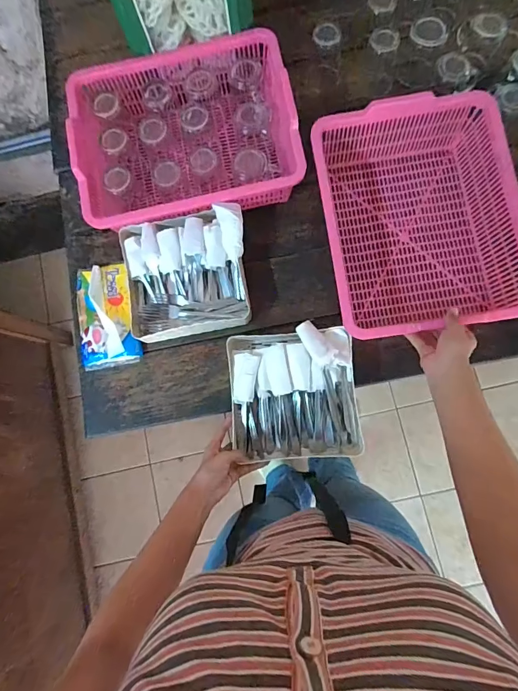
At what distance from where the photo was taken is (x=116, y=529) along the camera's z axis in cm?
128.6

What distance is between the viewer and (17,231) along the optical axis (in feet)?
5.167

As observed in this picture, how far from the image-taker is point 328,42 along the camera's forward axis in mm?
709

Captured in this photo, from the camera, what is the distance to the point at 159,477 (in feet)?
4.450

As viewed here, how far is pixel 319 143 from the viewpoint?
65.2cm

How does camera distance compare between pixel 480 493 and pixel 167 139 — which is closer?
pixel 480 493

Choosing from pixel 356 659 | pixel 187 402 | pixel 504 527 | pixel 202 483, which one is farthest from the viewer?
pixel 187 402

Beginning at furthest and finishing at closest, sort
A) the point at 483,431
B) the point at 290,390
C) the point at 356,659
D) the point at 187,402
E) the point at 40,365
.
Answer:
the point at 40,365 > the point at 187,402 > the point at 290,390 > the point at 483,431 > the point at 356,659

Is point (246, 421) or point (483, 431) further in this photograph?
point (246, 421)

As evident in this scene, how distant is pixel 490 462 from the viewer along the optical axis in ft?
1.346

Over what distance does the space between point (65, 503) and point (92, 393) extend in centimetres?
65.7

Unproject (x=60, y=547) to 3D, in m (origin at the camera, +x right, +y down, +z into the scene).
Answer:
(-0.567, 0.576, 1.101)

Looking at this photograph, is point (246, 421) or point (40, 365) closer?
point (246, 421)

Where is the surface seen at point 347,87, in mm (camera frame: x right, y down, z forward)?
(172, -498, 745)

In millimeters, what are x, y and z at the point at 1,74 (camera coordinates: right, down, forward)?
(-782, -823, 1171)

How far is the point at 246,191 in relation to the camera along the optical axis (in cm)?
69.0

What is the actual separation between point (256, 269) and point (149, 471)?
93.2 cm

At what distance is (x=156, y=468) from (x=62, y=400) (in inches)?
15.53

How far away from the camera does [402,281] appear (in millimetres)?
711

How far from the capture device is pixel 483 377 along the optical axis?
129.4cm

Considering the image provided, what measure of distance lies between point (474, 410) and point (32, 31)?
56.29 inches

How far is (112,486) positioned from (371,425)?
90.8 cm

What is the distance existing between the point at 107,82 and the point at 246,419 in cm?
65.6
